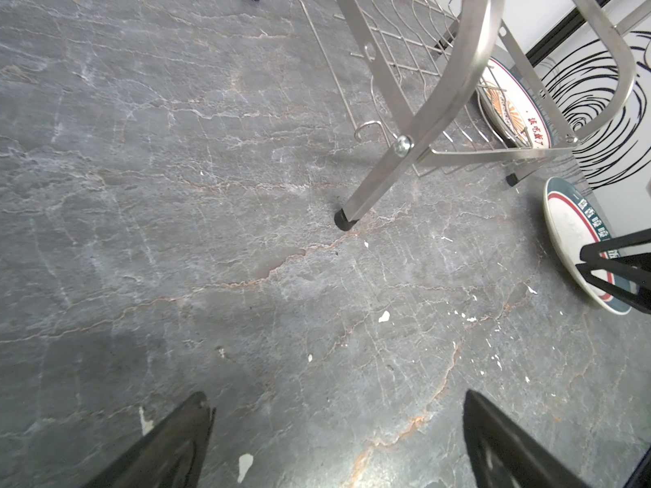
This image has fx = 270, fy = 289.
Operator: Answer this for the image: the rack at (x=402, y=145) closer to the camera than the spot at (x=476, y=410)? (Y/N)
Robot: N
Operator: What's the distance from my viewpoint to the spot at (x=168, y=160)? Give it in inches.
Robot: The camera is 7 inches from the spot at (x=168, y=160).
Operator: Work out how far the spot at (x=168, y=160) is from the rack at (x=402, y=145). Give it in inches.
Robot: I get 5 inches.
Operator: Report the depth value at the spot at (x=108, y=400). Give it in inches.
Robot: About 5 inches from the camera.
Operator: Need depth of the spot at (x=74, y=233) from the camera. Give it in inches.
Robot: 5 inches from the camera.
